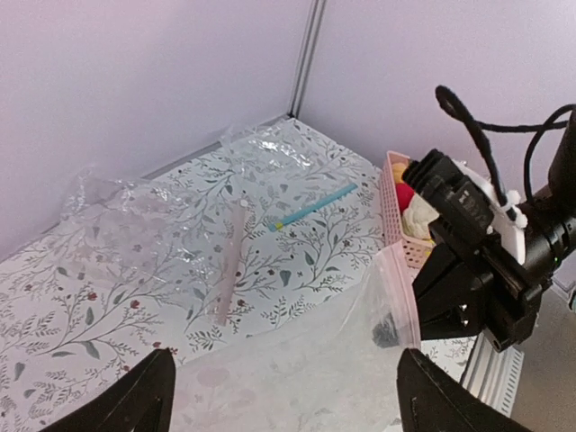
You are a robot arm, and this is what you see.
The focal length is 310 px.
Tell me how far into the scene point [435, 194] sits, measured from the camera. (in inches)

About 5.1 in from the camera.

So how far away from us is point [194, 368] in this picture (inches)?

14.5 in or so.

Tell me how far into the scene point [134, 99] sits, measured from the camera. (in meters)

Depth: 0.497 m.

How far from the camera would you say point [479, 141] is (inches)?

Estimated at 5.1 in.

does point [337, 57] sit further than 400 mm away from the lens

Yes

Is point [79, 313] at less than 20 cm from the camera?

No

